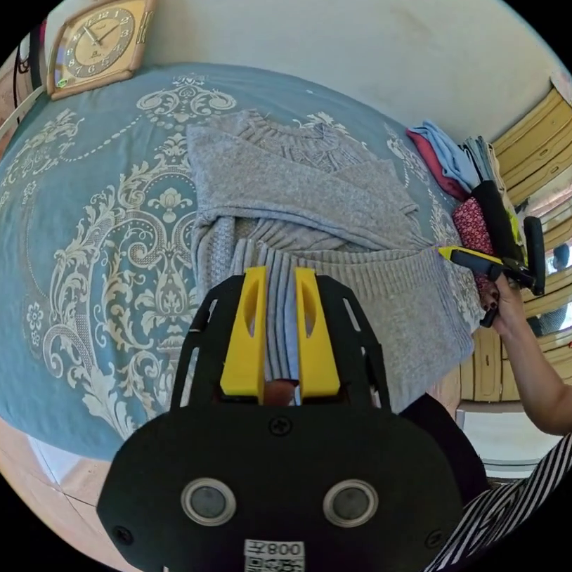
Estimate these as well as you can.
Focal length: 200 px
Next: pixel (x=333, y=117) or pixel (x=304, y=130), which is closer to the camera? pixel (x=304, y=130)
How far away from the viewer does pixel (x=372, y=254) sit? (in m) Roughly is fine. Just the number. 0.36
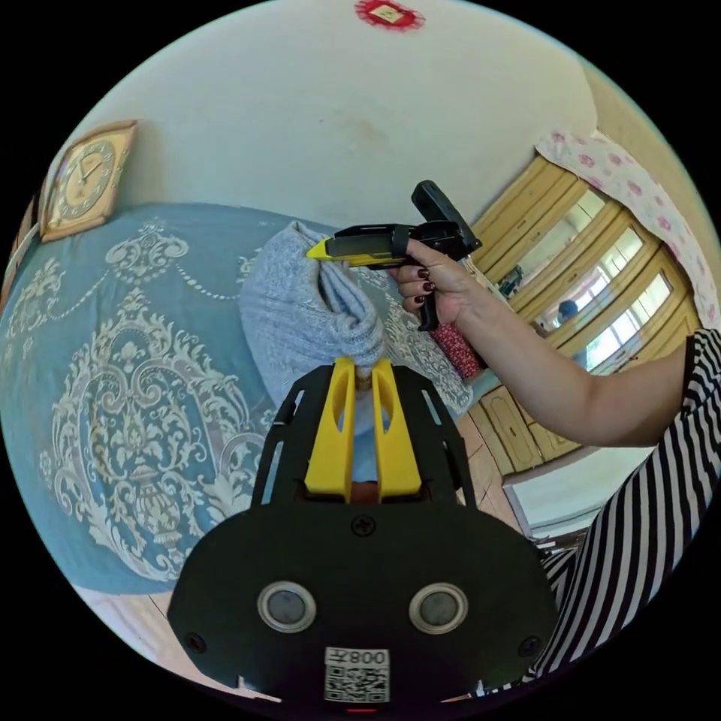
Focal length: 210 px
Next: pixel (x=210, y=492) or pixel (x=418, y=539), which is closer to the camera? pixel (x=418, y=539)
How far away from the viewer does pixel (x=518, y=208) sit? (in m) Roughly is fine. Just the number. 1.13
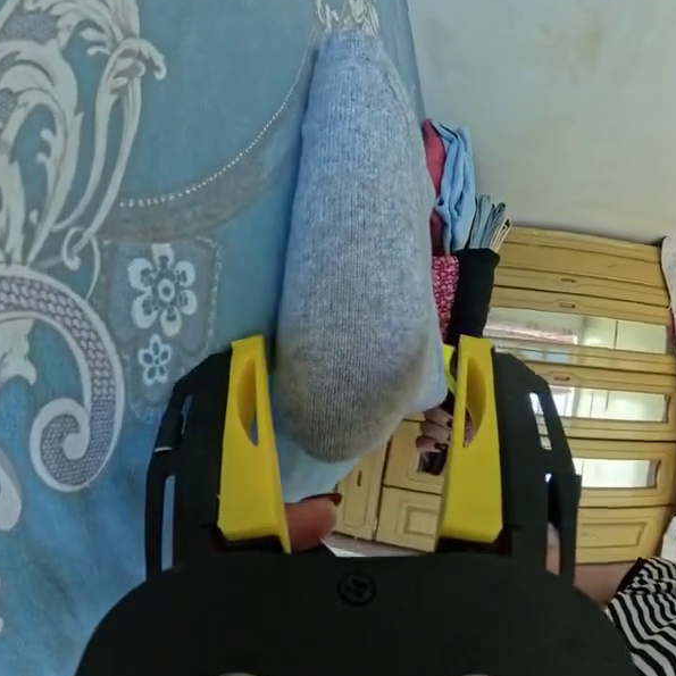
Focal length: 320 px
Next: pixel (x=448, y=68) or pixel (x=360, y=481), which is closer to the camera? pixel (x=448, y=68)
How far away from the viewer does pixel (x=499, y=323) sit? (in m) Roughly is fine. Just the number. 1.71
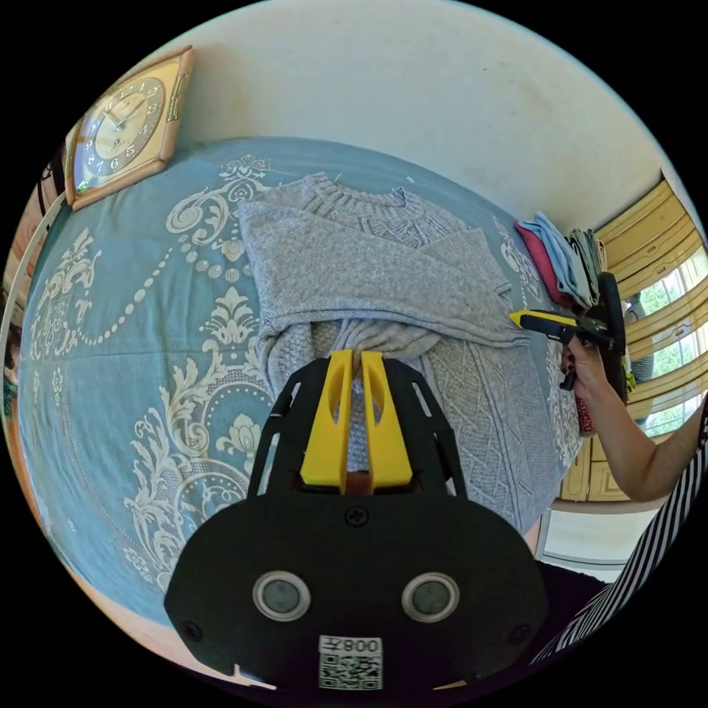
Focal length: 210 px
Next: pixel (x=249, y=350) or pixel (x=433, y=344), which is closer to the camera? pixel (x=249, y=350)
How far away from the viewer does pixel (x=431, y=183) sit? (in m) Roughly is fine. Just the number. 0.48
